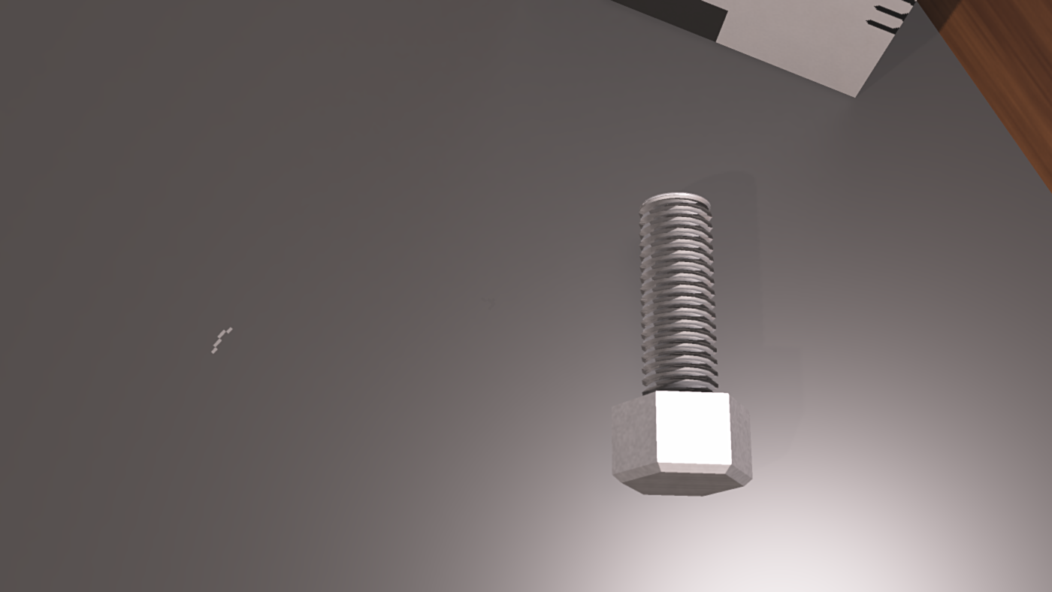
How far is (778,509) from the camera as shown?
0.927ft

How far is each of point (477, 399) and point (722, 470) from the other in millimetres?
56

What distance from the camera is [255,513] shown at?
0.274 meters

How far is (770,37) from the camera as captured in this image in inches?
12.19

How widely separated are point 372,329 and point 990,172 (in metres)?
0.149

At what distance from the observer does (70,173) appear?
11.69 inches

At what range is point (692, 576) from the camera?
0.276m

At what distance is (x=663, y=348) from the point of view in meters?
0.274

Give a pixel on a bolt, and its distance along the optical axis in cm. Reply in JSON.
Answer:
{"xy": [678, 395], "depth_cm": 26.3}

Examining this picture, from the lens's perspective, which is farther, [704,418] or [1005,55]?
[1005,55]

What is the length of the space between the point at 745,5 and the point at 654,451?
108 mm

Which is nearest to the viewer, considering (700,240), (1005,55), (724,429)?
(724,429)

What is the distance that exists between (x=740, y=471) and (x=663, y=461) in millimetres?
17

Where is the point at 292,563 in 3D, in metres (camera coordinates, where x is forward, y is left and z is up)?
(0.271, 0.047, -0.054)

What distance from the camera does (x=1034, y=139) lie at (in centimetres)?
31.1

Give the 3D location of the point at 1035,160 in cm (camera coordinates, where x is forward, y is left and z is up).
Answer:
(31.4, -12.0, 3.2)

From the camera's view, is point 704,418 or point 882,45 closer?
point 704,418

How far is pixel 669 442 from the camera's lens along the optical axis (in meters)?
0.260
